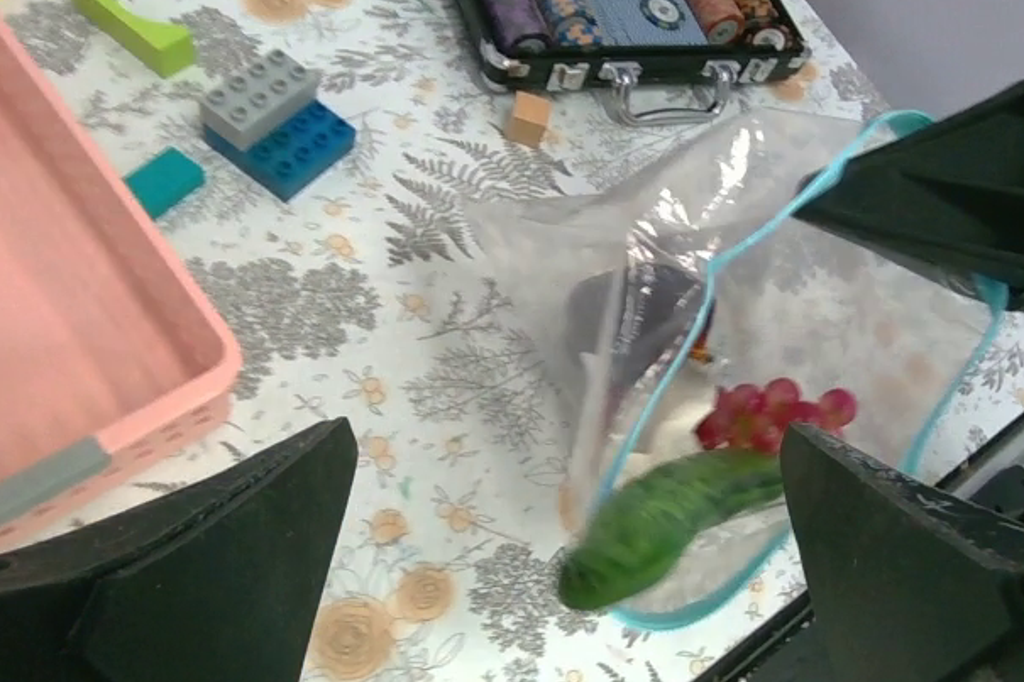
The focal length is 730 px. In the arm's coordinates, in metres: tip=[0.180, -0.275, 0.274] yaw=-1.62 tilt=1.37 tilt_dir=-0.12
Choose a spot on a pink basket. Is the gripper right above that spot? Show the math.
Pink basket: pixel (46, 349)
Going straight down, the gripper lands at: (398, 612)
Error right in the picture ≈ -0.190 m
Error up in the picture ≈ 0.114 m
Picture right, in the arm's axes = (cos(yaw), sin(yaw)) = (cos(-1.62), sin(-1.62)) = (-0.049, -0.999)
Picture up, in the arm's axes = (-sin(yaw), cos(yaw)) = (0.999, -0.049)
Move = error right × picture right + error up × picture up = -0.190 × (-0.049, -0.999) + 0.114 × (0.999, -0.049) = (0.123, 0.184) m
Target = tip + move = (0.180, -0.275) + (0.123, 0.184) = (0.303, -0.091) m
Length of the move = √(0.123² + 0.184²) = 0.221 m
Lined up (within 0.02 m)? 0.221 ≥ 0.02, so no
